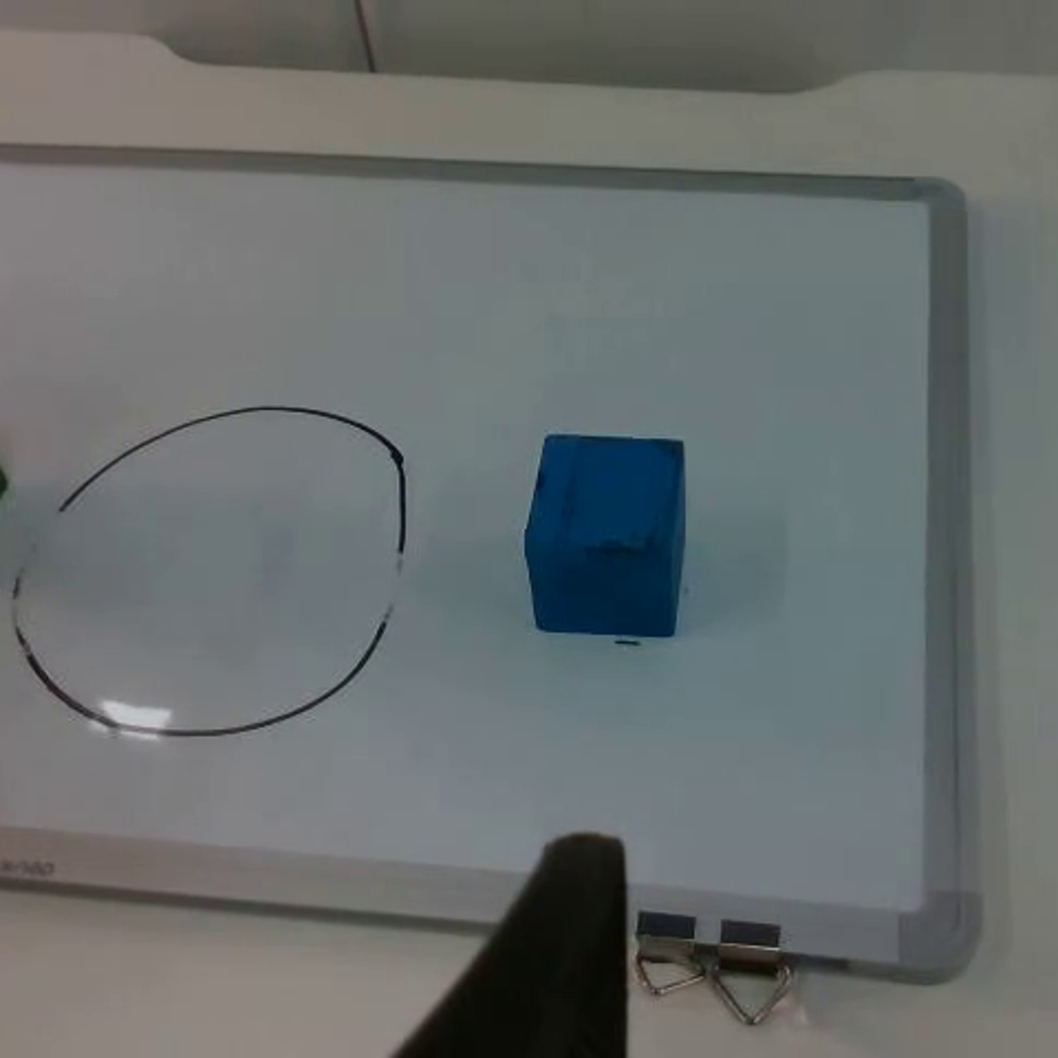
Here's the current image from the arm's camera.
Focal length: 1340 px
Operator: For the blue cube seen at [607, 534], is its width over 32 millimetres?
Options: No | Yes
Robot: Yes
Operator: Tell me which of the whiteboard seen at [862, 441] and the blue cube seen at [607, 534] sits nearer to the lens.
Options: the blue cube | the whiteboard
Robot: the blue cube
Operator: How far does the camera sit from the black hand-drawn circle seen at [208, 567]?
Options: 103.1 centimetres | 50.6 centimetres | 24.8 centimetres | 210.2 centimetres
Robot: 50.6 centimetres
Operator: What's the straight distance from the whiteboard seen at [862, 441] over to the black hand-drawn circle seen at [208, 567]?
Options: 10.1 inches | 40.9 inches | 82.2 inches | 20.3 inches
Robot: 10.1 inches
